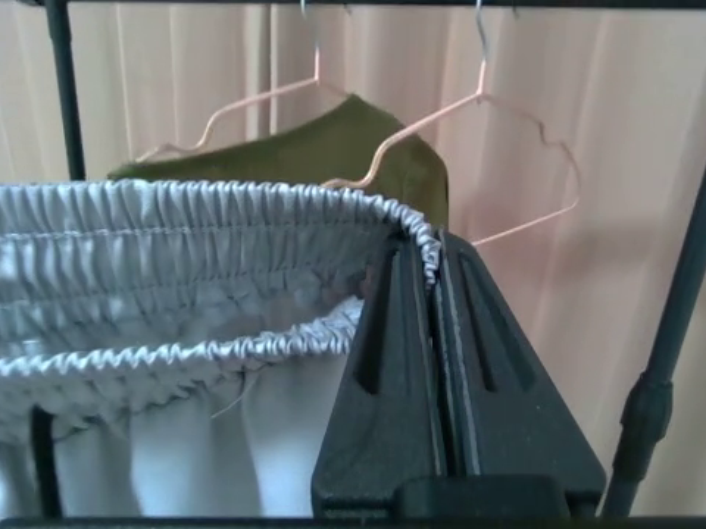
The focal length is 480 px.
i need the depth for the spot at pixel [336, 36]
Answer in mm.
593 millimetres

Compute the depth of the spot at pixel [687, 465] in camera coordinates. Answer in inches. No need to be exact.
23 inches

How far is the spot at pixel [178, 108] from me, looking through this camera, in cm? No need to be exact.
71 centimetres

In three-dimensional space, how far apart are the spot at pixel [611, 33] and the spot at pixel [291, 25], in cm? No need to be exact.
37 centimetres

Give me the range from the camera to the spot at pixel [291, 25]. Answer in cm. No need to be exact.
61 centimetres

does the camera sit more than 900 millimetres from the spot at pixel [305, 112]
No

